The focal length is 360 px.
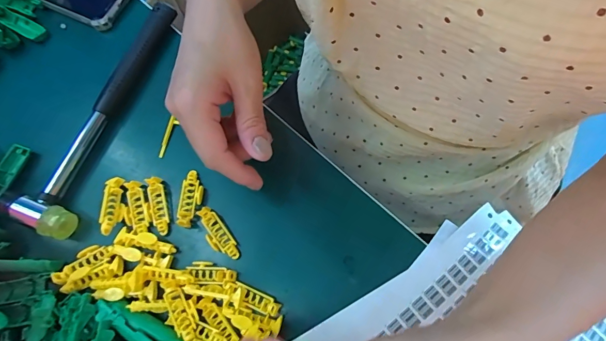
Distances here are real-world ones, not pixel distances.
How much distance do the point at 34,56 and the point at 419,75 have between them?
379mm

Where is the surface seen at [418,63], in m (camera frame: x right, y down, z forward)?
(0.079, -0.073, 0.241)

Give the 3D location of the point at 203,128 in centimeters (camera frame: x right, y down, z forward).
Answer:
(-6.4, -2.7, 23.7)

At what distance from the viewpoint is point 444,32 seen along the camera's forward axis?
0.632 feet

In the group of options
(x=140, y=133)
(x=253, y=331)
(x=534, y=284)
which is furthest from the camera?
(x=140, y=133)

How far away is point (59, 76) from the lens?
37.8 cm

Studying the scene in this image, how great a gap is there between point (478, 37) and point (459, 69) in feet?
0.122

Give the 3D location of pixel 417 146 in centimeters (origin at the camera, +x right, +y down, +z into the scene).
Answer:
(10.5, -2.1, 32.0)

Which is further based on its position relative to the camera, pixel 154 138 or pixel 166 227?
pixel 154 138

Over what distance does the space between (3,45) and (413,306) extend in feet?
1.490

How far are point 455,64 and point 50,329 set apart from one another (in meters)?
0.339

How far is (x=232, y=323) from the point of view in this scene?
10.60 inches

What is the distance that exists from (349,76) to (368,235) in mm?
133

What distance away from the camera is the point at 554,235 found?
0.218 metres

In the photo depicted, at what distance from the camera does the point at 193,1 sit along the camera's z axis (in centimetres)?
25.7

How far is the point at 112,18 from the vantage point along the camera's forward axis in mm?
380

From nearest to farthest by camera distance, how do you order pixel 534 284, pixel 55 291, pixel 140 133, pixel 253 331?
pixel 534 284 < pixel 253 331 < pixel 55 291 < pixel 140 133

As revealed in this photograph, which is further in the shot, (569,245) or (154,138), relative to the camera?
(154,138)

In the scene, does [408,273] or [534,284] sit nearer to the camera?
[534,284]

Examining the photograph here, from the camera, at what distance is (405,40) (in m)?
0.225

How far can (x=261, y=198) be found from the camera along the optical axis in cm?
32.5

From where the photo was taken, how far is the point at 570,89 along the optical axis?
0.598ft

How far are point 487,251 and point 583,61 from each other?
18.0cm
